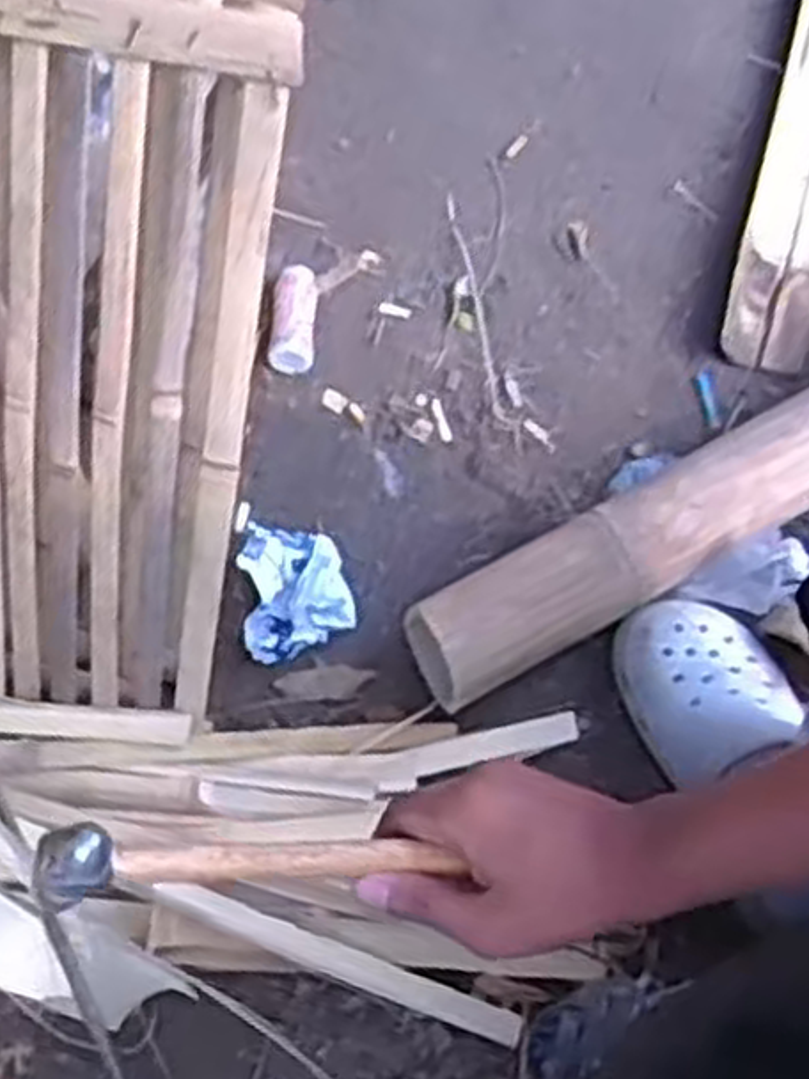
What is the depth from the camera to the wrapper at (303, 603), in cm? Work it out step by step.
Edge pixels: (276, 526), (276, 667)
Actual span across the line of sight: about 10.8 cm
Span in the image = 667 - 526 = 141 px
Focal length: about 1280 px
Distance from the camera = focal length * actual span / span in the image = 1280 * 10.8 / 141 = 98.0 cm
